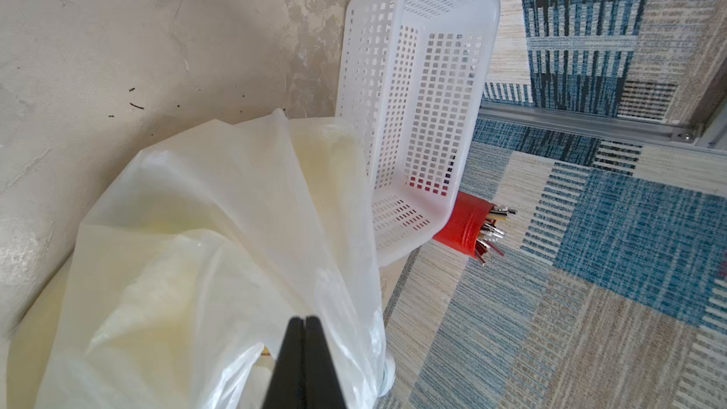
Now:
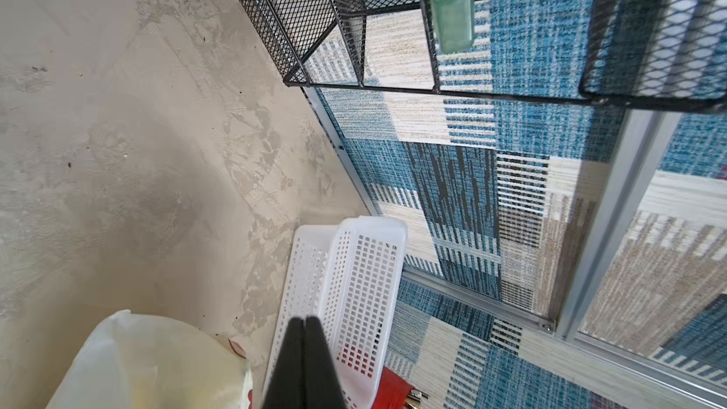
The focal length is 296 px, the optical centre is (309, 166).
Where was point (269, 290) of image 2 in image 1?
[320, 84]
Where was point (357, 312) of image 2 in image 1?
[428, 130]
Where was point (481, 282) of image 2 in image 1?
[589, 95]
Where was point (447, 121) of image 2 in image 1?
out of view
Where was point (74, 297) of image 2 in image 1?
[63, 24]
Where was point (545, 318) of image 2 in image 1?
[683, 126]
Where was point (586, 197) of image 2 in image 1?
out of view
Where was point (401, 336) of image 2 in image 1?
[475, 175]
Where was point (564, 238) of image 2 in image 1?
out of view
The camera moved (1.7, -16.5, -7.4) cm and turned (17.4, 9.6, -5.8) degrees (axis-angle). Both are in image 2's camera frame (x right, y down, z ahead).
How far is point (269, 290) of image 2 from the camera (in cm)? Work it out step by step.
Same point in image 1: (320, 84)
Lens distortion: small, but non-square pixels can throw off triangulation
Depth ≈ 46.7 cm
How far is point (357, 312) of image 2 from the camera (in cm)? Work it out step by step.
Same point in image 1: (428, 130)
Lens distortion: small, but non-square pixels can throw off triangulation
Depth ≈ 62.2 cm
